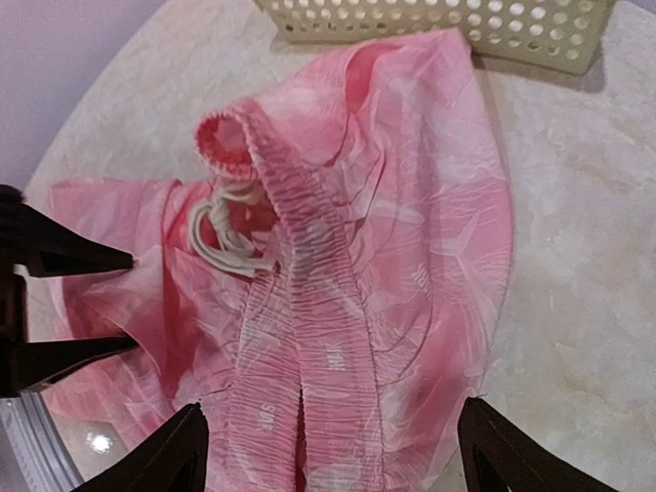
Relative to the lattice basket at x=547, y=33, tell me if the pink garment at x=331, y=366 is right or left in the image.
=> left
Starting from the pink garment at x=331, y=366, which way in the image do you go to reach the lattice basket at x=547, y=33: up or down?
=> up
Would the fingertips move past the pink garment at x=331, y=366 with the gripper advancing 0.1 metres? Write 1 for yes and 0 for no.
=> 1
